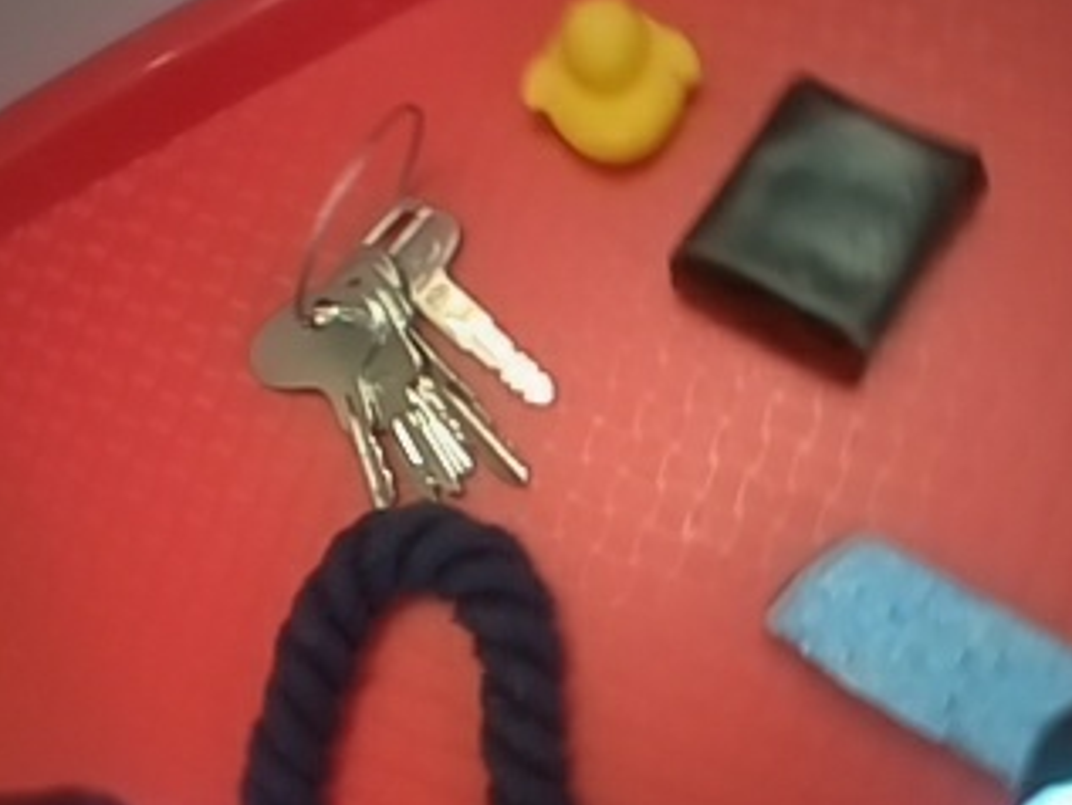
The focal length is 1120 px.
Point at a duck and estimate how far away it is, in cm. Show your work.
Location: (613, 82)
Edge pixels: (568, 147), (652, 20)
Size in pixels = √((652 − 568)² + (147 − 20)²) = 152 px
Actual size ≈ 3.1 cm
Distance = focal length × actual size ÷ size in pixels = 1120 × 3.1 ÷ 152 = 22.8 cm
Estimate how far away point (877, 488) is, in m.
0.22
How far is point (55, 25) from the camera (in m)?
0.24
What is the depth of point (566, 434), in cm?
23.4
